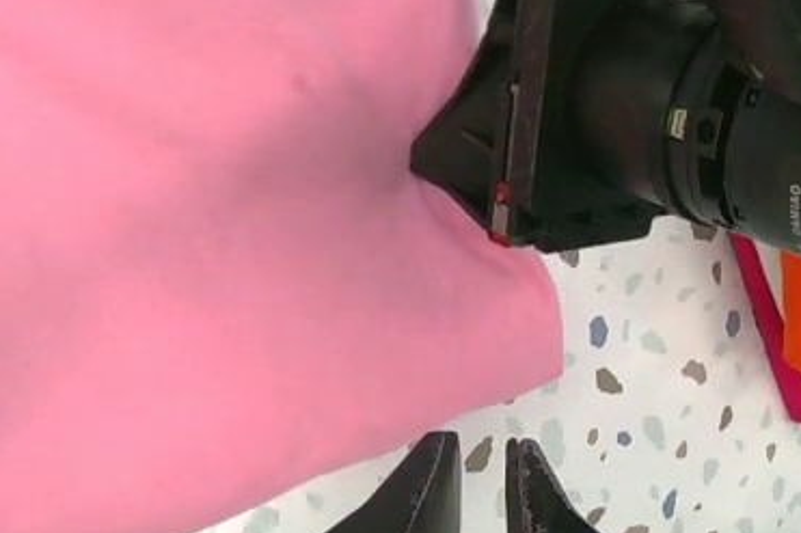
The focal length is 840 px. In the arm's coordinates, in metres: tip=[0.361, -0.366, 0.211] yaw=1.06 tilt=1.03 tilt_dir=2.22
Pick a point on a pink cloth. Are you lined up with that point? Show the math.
Pink cloth: at (147, 281)
Going straight down, the gripper lands at: (209, 401)
Gap right in the picture ≈ -0.023 m
Gap up in the picture ≈ 0.042 m
Picture right, in the arm's axes = (cos(yaw), sin(yaw)) = (cos(1.06), sin(1.06)) = (0.489, 0.872)
Picture up, in the arm's axes = (-sin(yaw), cos(yaw)) = (-0.872, 0.489)
Move = gap right × picture right + gap up × picture up = -0.023 × (0.489, 0.872) + 0.042 × (-0.872, 0.489) = (-0.048, 0.000) m
New position = tip + move = (0.361, -0.366) + (-0.048, 0.000) = (0.313, -0.366) m
Length of the move = √((-0.048)² + 0.000²) = 0.048 m
Lined up (within 0.02 m)? 0.048 ≥ 0.02, so no
